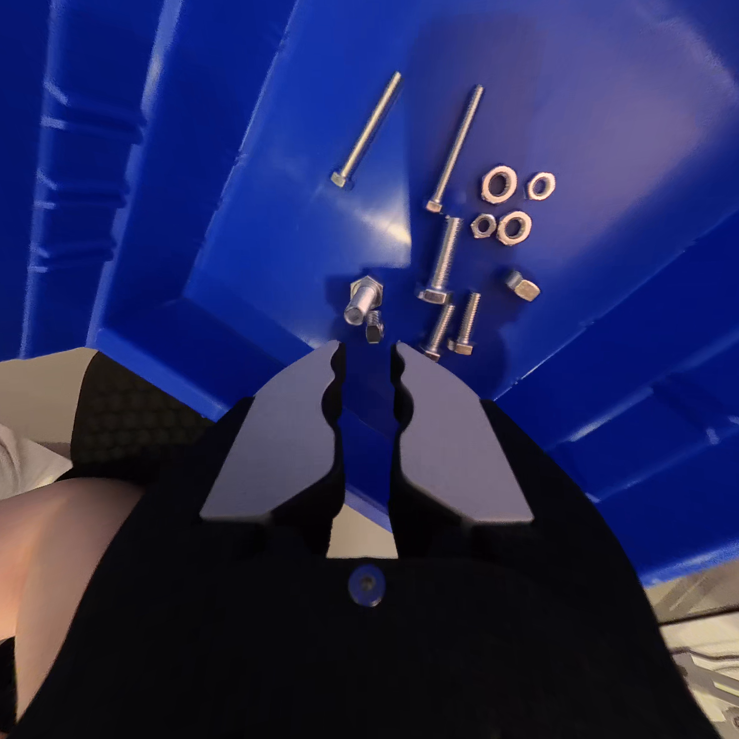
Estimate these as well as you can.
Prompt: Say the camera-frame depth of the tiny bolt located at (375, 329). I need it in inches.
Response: About 6 inches.

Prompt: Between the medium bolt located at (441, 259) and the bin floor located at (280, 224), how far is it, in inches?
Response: About 3 inches.

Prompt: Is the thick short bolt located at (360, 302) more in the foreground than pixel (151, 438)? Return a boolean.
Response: True

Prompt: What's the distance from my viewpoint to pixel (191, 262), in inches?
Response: About 7 inches.

